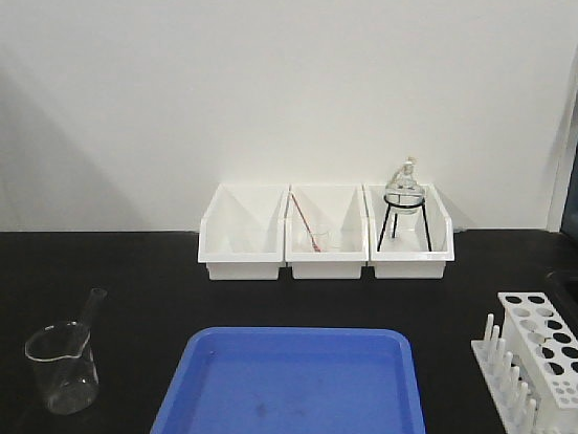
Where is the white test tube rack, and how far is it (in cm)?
(548, 383), 61.7 cm
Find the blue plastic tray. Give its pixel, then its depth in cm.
(230, 390), 72.7 cm
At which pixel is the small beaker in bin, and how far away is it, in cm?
(314, 239), 107.4 cm
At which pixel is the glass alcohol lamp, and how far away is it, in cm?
(404, 195), 101.6 cm
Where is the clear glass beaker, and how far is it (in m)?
(67, 376), 0.710 m
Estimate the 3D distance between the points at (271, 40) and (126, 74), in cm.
30.4
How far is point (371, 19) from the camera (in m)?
0.99
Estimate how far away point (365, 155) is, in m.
1.10
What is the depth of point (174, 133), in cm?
107.7
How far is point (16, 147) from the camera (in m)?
1.08
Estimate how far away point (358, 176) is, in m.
1.12
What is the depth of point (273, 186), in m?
1.12
